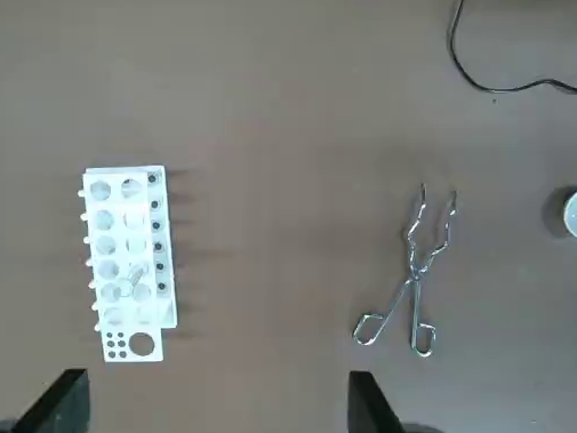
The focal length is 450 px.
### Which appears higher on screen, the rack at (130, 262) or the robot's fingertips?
In the image, the rack at (130, 262) appears higher than the robot's fingertips.

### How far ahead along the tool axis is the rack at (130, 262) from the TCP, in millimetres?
Moving straight along its axis, the tool tip reaches the level of the rack at (130, 262) after 337 mm.

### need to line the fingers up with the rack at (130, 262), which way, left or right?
With respect to the fingers, the rack at (130, 262) is located on the left.

